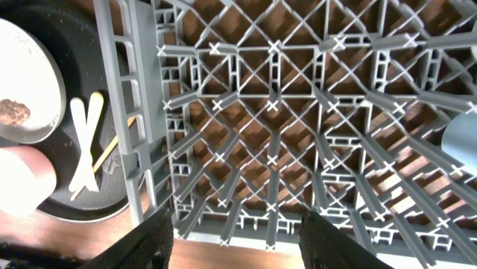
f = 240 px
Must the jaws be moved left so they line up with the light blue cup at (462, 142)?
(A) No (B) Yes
(A) No
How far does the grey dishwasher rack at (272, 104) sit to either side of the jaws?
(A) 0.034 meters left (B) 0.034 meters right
(B) 0.034 meters right
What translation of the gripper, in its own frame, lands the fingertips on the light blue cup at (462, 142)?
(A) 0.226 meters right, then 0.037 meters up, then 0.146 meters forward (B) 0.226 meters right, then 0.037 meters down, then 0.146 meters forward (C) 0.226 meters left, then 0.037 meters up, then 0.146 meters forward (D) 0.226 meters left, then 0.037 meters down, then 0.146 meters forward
(B) 0.226 meters right, then 0.037 meters down, then 0.146 meters forward
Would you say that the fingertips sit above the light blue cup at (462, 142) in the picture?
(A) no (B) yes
(A) no
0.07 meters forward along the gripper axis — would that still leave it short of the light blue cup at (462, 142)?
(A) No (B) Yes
(B) Yes
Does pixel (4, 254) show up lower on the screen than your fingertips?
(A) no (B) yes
(B) yes
